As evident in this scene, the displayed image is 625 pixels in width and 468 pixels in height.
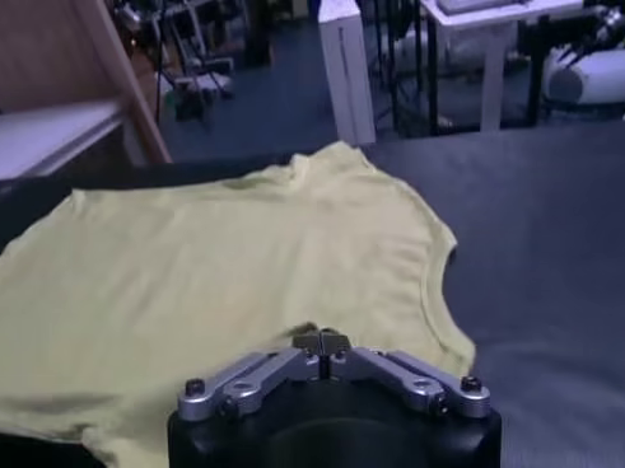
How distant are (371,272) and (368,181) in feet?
0.59

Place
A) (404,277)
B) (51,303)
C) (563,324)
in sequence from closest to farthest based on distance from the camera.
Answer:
(563,324) → (404,277) → (51,303)

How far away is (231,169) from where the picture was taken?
664 millimetres

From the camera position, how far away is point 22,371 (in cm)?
36.9

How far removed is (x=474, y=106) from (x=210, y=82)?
265.1 centimetres

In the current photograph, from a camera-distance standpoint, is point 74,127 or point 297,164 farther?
point 74,127

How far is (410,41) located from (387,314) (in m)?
3.61

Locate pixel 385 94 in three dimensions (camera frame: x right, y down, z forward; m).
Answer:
(0.565, -1.089, 3.315)

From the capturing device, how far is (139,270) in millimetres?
473

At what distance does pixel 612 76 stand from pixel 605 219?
244.9 centimetres

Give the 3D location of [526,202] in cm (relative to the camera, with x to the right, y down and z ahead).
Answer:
(22.9, -3.3, 45.5)

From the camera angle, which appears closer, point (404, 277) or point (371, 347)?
point (371, 347)

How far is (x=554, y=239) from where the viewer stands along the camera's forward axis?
40.1cm

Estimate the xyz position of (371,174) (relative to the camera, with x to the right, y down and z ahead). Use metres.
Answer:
(0.077, -0.078, 0.558)

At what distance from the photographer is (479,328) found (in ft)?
1.09

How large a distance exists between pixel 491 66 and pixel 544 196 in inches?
42.58

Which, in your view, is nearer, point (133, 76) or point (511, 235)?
point (511, 235)

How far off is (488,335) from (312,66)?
445.9cm

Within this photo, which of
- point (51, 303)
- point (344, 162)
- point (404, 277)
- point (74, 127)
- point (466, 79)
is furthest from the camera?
point (466, 79)

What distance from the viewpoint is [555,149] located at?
0.54 metres

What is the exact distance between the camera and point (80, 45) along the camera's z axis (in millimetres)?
1479

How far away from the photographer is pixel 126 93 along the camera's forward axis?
1.30 metres

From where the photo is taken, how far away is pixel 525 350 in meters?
0.31
